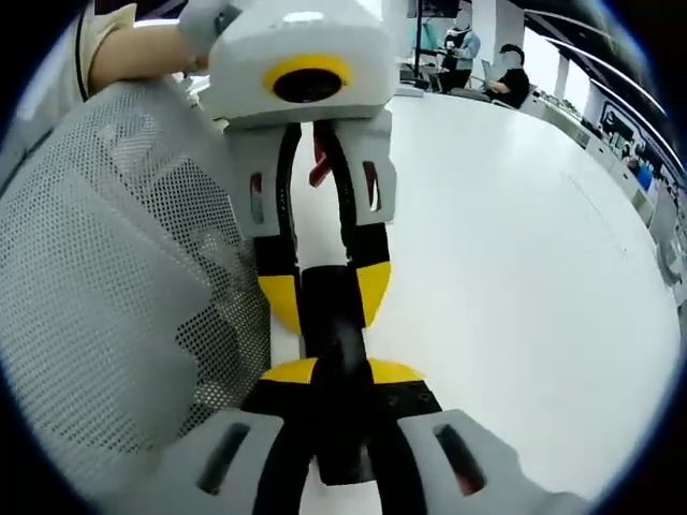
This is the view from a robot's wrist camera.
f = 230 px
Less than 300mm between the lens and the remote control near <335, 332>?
yes

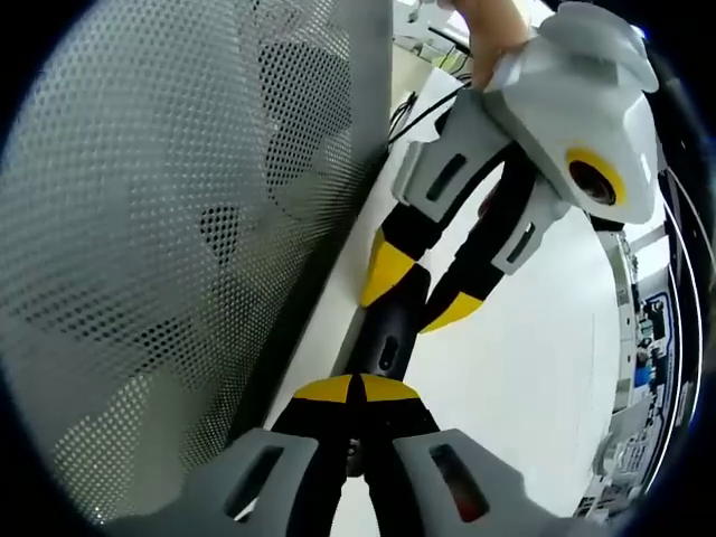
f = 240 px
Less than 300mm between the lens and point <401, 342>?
yes

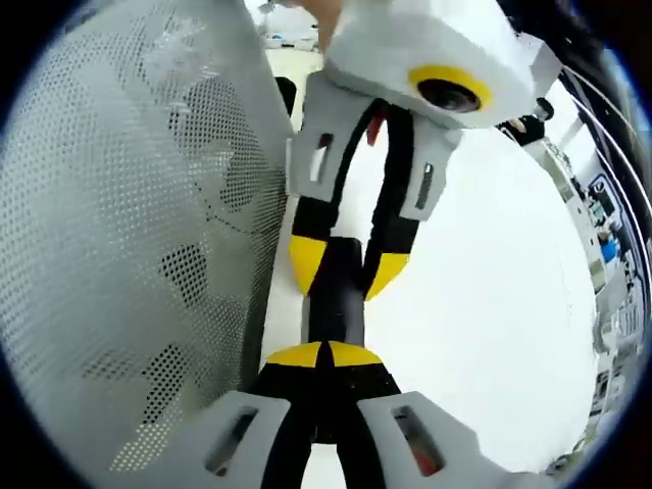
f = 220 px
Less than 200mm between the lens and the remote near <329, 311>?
yes

